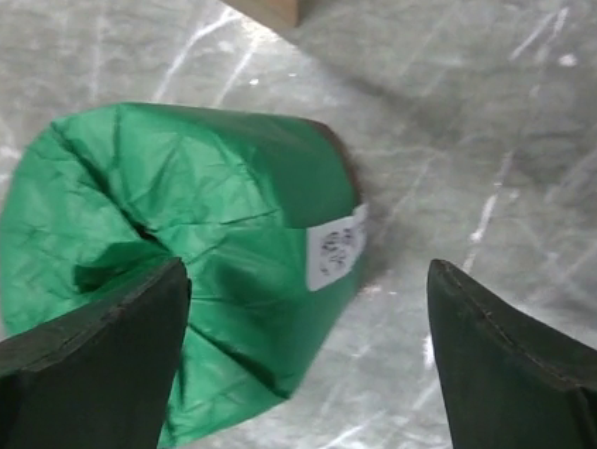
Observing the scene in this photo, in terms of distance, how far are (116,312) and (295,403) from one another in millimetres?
197

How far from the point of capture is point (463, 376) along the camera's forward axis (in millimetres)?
108

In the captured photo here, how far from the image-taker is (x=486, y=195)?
0.804 ft

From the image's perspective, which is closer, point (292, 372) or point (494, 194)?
point (292, 372)

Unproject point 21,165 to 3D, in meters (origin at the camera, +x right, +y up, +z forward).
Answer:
(-0.089, 0.019, 0.182)

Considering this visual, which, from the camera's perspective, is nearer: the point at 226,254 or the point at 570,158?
the point at 226,254

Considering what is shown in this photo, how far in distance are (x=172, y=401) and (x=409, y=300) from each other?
0.131 meters

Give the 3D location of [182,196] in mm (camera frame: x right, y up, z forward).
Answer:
(-33, 8, 160)

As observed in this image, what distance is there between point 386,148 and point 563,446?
0.204 metres

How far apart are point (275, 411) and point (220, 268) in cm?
15.7

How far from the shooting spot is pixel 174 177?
16.1 centimetres

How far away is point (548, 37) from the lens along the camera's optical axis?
0.229 meters

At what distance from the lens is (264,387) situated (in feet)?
0.556

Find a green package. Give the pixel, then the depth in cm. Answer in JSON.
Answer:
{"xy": [172, 209], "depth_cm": 15.9}

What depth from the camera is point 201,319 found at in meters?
0.161

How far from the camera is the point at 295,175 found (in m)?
0.181

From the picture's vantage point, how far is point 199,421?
0.559 ft
